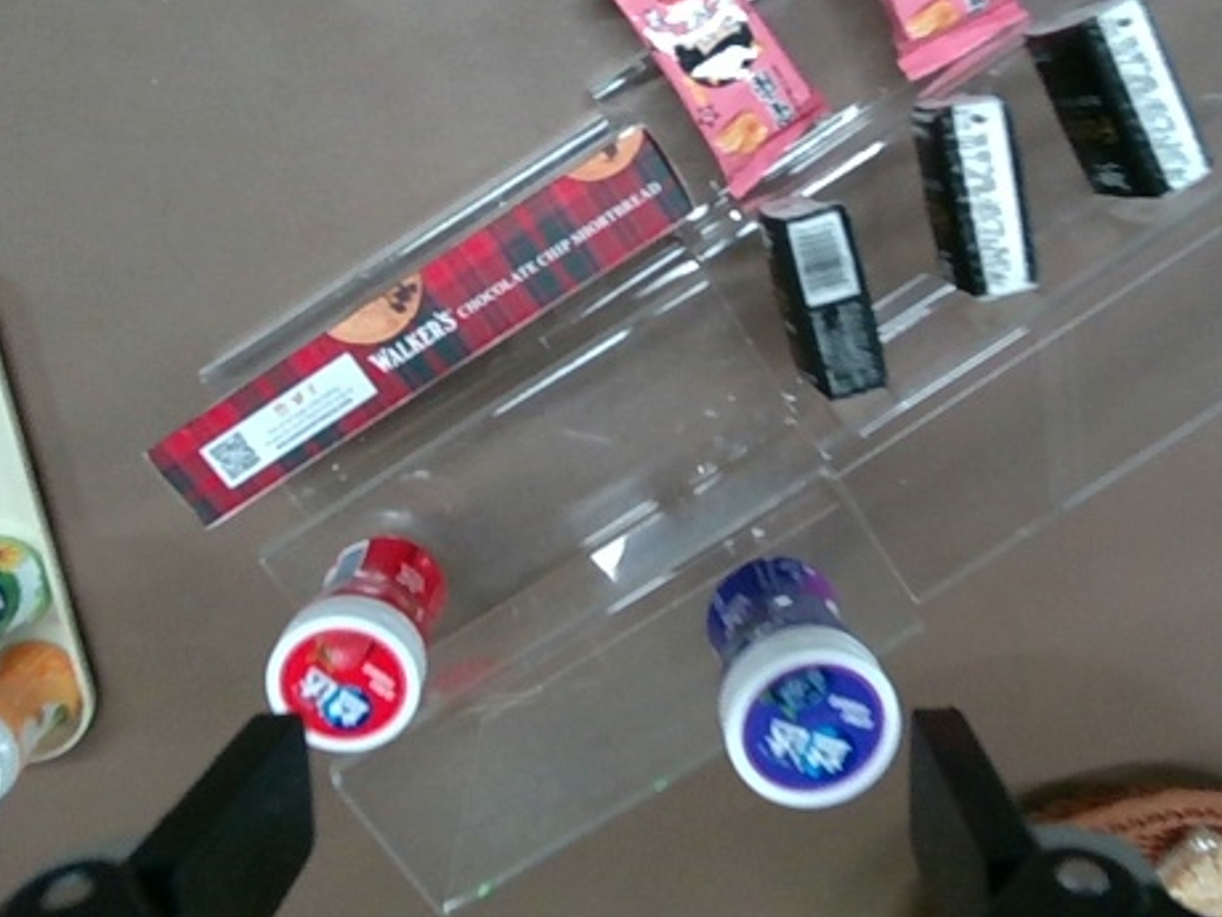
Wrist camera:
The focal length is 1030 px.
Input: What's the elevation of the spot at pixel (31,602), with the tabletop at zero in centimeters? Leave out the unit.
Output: 2.2
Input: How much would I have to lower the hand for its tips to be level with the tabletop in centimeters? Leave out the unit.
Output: 37.5
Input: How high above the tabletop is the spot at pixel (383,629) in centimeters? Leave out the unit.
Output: 17.0
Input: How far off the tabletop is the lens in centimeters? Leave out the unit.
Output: 51.6
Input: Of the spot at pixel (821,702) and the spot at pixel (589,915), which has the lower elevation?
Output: spot at pixel (589,915)
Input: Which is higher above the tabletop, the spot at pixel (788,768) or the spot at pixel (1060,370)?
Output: spot at pixel (788,768)
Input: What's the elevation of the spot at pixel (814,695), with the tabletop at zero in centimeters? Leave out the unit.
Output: 23.3
